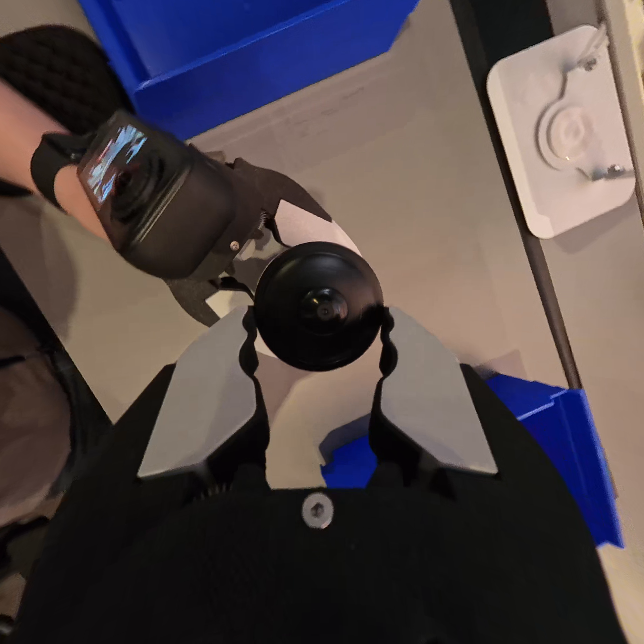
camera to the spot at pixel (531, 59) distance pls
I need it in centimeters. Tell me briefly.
33.1 cm from the camera.
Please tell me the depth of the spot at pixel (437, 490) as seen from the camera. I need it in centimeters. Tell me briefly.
Somewhere near 6.3 cm.
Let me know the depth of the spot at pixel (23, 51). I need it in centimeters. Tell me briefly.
26.1 cm from the camera.
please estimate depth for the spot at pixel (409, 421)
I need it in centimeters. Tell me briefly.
Somewhere near 7.2 cm.
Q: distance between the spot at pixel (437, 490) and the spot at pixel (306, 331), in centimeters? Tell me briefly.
Approximately 8.1 cm.
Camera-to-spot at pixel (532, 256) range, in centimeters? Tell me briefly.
Somewhere near 36.9 cm.
